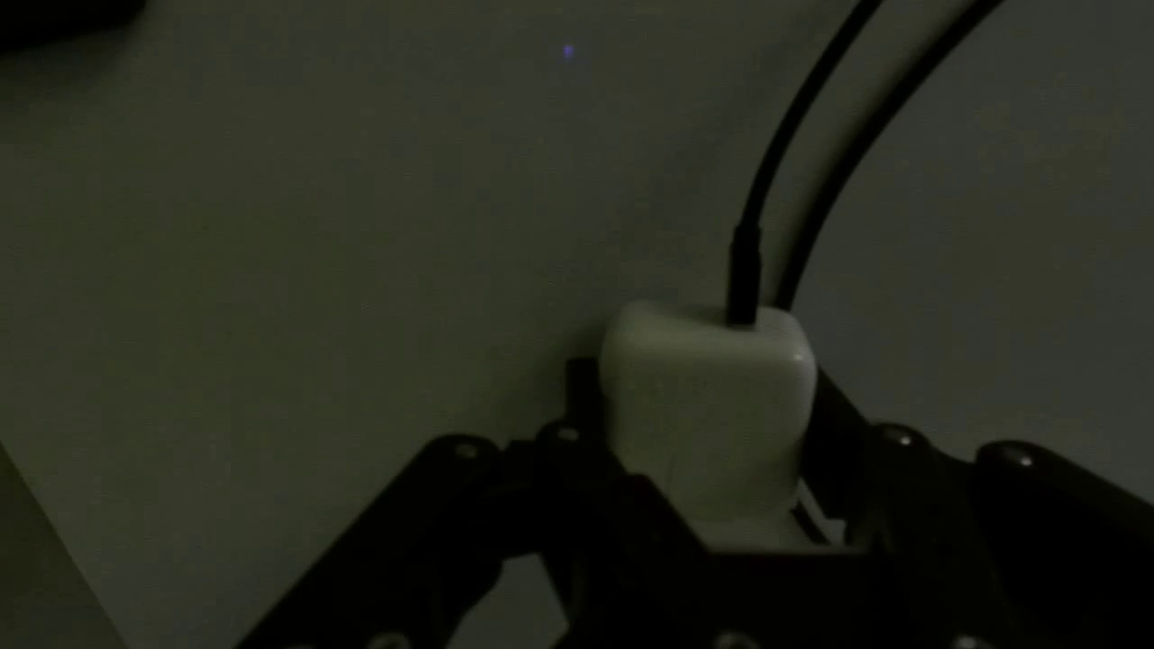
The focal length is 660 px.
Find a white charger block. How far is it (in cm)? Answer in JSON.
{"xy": [707, 384], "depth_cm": 13.7}
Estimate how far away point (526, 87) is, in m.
0.154
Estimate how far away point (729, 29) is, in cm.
14.4
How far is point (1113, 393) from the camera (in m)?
0.164
